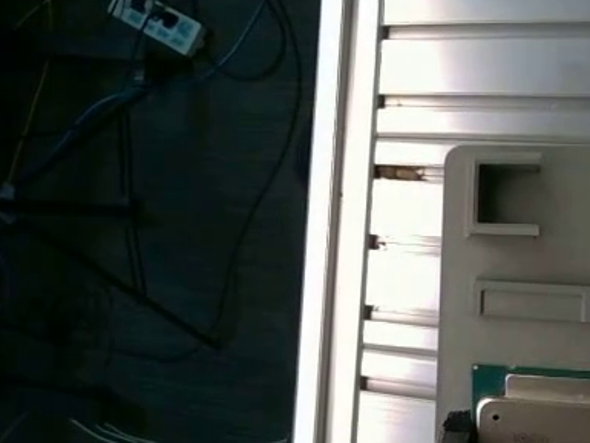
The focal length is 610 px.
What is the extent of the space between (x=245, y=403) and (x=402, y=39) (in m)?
1.085

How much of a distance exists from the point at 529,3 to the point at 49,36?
148.4 centimetres

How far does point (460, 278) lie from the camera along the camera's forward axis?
315mm

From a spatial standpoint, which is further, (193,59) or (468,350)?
(193,59)

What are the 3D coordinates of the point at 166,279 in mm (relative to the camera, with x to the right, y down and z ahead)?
(-287, 130, 1385)

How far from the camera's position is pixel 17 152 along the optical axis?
158.1 cm

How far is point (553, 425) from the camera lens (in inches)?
5.91

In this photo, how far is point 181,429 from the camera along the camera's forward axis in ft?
4.418

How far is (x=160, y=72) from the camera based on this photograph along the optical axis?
142.8cm

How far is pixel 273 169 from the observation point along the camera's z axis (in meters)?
1.303

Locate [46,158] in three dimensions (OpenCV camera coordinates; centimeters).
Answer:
(-61.6, -15.7, 154.6)

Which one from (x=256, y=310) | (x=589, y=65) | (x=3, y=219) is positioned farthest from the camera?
(x=3, y=219)

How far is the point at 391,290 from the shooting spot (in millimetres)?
333

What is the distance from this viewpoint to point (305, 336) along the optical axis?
13.71 inches

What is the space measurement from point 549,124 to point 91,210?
1319mm

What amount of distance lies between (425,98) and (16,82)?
1.518 m

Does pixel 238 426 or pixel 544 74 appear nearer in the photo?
pixel 544 74

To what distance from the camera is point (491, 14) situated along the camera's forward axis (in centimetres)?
32.7

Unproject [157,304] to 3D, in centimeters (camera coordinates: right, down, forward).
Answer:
(-30.8, 18.6, 139.0)

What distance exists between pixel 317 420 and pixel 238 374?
99.0 cm

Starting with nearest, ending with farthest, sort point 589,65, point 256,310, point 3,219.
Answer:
1. point 589,65
2. point 256,310
3. point 3,219

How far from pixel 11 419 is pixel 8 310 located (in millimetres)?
264

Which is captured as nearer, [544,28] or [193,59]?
[544,28]
